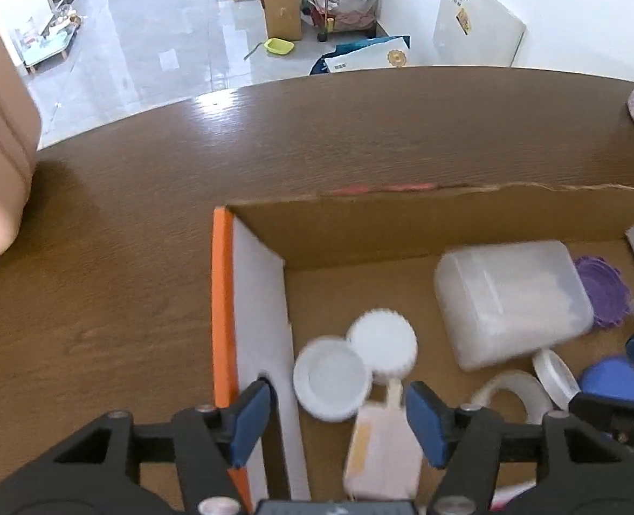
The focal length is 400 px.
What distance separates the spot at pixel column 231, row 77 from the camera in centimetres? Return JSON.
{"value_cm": 162.6}
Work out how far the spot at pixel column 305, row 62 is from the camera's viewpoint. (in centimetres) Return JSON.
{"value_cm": 164.9}
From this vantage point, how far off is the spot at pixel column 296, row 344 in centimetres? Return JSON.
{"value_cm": 22.8}
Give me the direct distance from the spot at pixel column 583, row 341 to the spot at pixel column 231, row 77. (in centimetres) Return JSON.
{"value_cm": 173.2}
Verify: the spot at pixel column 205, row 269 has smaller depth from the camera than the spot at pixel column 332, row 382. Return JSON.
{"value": false}
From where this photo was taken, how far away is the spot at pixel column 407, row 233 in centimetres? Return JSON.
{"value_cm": 23.4}
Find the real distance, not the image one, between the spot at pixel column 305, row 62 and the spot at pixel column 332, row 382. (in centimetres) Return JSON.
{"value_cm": 172.8}
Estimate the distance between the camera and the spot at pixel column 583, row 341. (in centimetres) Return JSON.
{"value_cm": 22.5}
